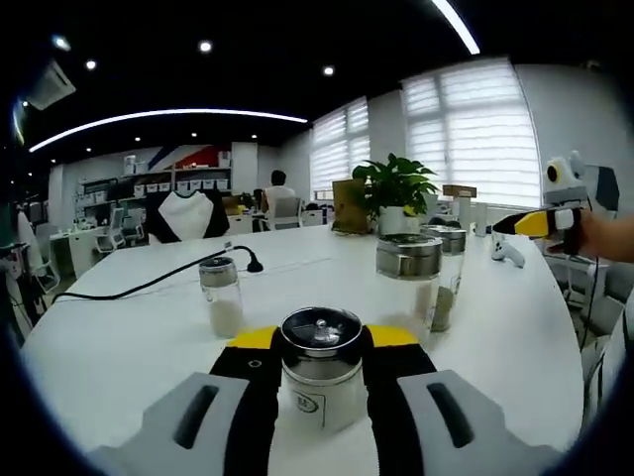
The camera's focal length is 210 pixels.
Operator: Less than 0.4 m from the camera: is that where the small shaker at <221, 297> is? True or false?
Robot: True.
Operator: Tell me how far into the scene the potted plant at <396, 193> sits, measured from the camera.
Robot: 0.822 m.
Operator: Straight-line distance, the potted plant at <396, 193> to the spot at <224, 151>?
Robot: 4.843 m.
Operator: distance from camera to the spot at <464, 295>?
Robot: 0.288 m.
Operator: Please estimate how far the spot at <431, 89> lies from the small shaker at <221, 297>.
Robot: 2.965 m.
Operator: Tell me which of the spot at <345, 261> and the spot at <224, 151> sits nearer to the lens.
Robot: The spot at <345, 261>.
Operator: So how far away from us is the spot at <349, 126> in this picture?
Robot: 3.251 m.
